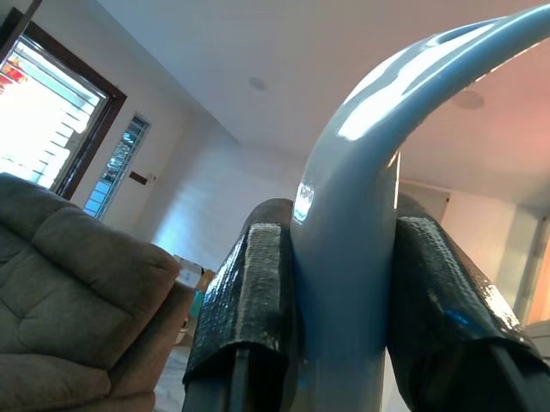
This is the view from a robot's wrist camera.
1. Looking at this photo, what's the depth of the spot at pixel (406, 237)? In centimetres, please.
roughly 6.8 cm
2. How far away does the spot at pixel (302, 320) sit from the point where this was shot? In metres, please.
roughly 0.072 m
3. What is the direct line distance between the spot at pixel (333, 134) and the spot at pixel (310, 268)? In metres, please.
roughly 0.026 m
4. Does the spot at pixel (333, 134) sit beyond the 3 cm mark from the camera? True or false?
true
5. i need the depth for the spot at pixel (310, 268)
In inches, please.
roughly 2.6 in
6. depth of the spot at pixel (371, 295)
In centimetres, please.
roughly 6.8 cm
